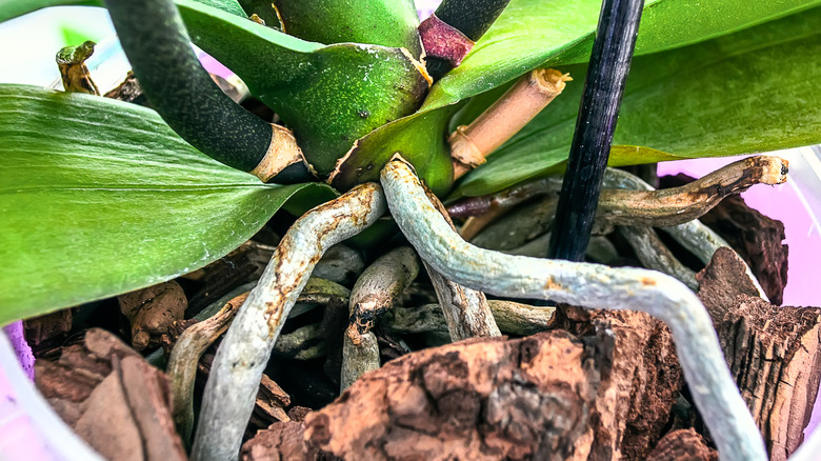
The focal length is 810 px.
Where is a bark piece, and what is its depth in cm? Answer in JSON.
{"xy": [723, 283], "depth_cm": 13.0}
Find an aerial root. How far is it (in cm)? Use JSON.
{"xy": [373, 306], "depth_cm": 11.8}
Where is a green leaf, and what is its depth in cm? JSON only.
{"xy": [406, 144], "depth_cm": 12.2}
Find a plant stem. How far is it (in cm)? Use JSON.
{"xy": [504, 118], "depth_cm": 12.8}
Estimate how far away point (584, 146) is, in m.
0.118
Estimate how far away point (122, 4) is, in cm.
8.9
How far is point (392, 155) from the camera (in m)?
0.123
